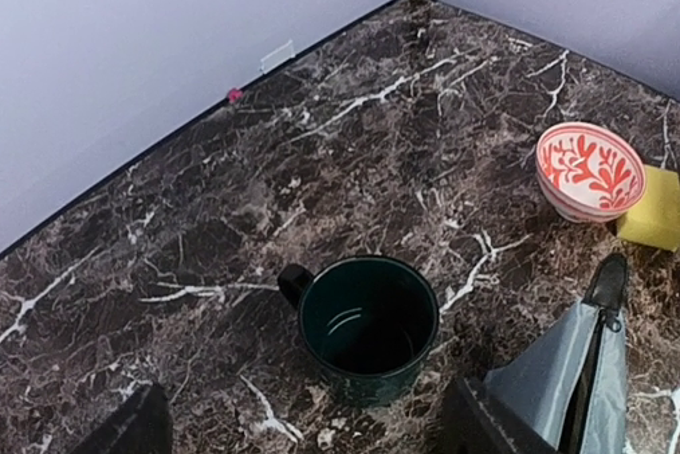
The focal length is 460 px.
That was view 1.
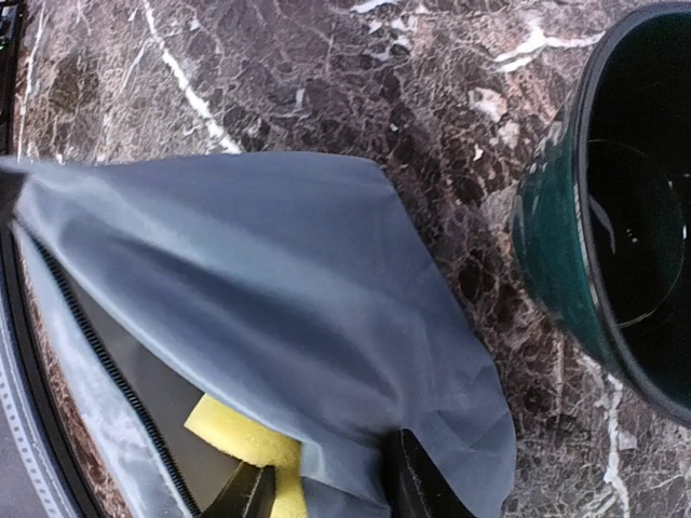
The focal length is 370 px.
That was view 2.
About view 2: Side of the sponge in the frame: left.
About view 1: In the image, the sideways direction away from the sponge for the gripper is left.
